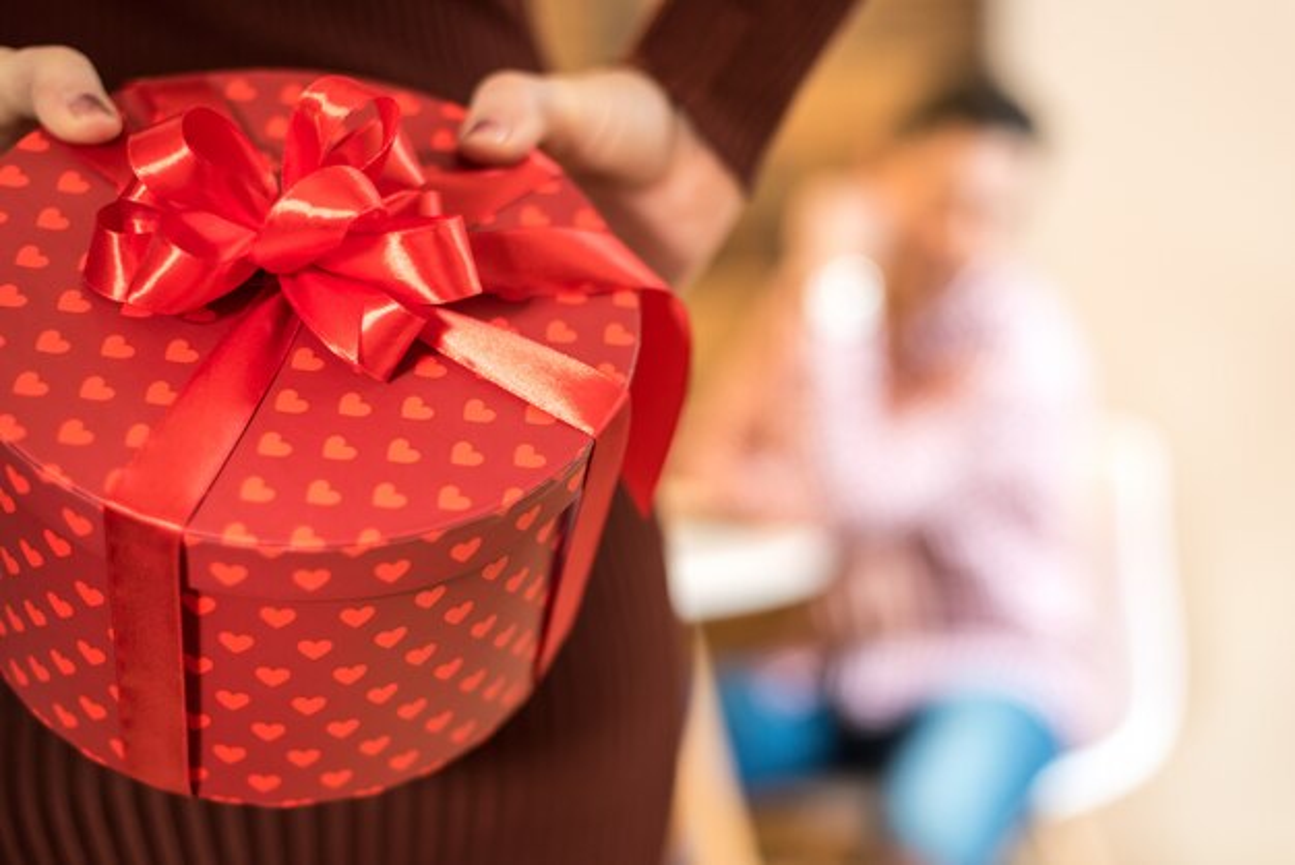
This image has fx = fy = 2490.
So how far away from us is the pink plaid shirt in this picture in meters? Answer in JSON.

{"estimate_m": 2.98}

